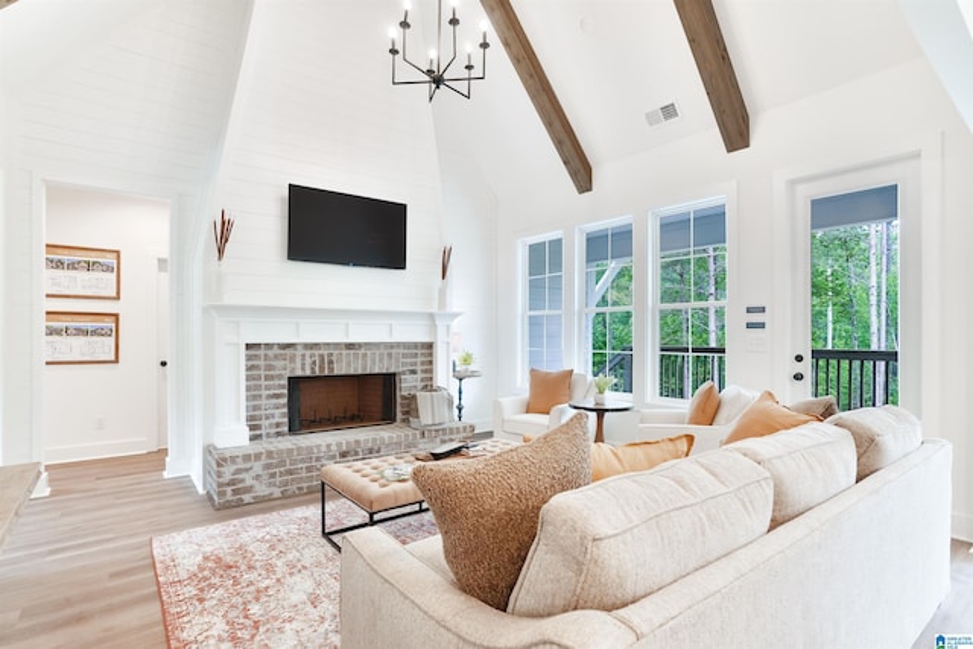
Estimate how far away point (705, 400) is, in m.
3.387
